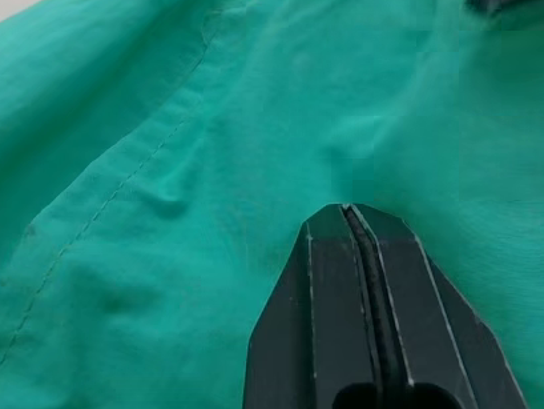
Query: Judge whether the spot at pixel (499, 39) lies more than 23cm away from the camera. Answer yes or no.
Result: No.
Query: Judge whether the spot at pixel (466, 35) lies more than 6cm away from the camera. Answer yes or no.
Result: Yes.
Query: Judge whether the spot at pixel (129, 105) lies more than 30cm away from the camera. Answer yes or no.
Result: No.
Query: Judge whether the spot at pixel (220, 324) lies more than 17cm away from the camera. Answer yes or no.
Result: No.
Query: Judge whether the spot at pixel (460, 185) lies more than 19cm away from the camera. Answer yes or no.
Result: No.
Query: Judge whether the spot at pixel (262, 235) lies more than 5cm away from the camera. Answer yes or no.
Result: Yes.
